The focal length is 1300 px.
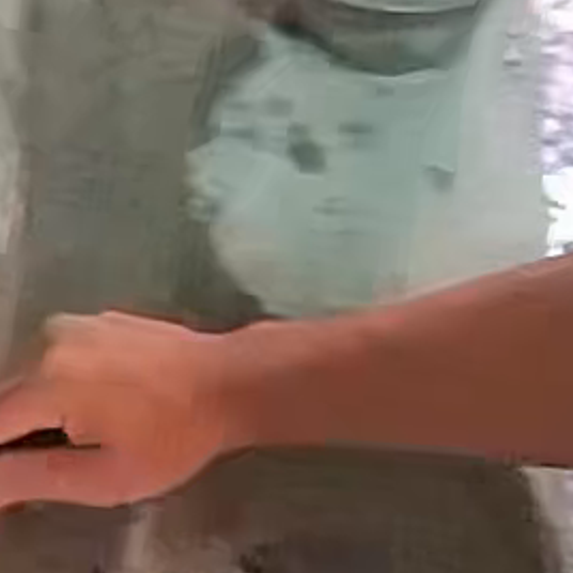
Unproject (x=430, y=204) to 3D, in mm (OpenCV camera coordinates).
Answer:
(119, -69, 1087)

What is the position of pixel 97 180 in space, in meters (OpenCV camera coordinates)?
(-0.158, -0.088, 1.075)

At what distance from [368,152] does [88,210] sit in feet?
0.785

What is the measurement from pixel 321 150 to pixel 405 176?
0.072m

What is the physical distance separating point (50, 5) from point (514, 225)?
0.439 meters

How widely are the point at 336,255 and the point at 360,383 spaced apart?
1.650 ft

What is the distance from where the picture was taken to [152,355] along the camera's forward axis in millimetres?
569

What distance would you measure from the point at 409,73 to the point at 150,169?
23.6 centimetres

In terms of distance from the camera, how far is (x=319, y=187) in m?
1.085

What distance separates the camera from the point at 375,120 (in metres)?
1.102

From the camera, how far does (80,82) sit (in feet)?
3.612

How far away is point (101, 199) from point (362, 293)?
228 mm

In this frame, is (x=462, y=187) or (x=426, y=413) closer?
(x=426, y=413)

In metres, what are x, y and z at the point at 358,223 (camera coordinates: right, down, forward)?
(0.059, -0.052, 1.079)

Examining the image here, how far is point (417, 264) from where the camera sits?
3.508 ft

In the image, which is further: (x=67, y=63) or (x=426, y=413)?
(x=67, y=63)

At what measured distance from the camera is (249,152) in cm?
108.7

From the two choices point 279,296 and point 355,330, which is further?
point 279,296

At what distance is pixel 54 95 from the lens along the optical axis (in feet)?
3.563

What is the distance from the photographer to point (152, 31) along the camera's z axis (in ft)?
3.779

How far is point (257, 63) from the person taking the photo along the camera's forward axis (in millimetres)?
1111
